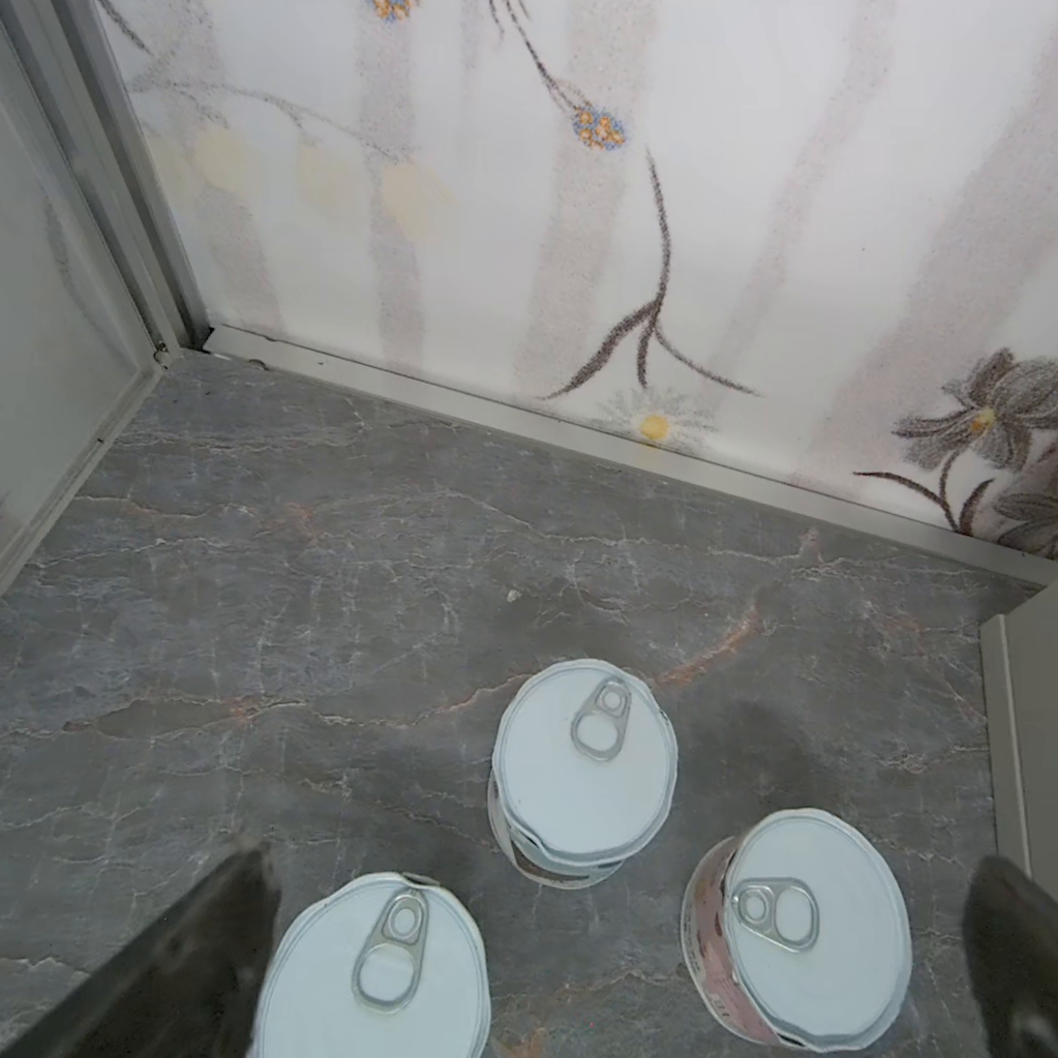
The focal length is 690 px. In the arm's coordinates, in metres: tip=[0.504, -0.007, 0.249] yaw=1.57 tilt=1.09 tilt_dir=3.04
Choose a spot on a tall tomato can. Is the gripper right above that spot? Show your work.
Tall tomato can: pixel (795, 915)
Going straight down, the gripper lands at: (488, 971)
Error right in the picture ≈ 0.109 m
Error up in the picture ≈ 0.015 m
Picture right, in the arm's axes = (cos(yaw), sin(yaw)) = (cos(1.57), sin(1.57)) = (0.001, 1.000)
Picture up, in the arm's axes = (-sin(yaw), cos(yaw)) = (-1.000, 0.001)
Move = error right · picture right + error up · picture up = 0.109 · (0.001, 1.000) + 0.015 · (-1.000, 0.001) = (-0.015, 0.109) m
Goal = tip + move = (0.504, -0.007) + (-0.015, 0.109) = (0.489, 0.102) m
Length of the move = √((-0.015)² + 0.109²) = 0.110 m
Lined up (within 0.02 m)? 0.110 ≥ 0.02, so no
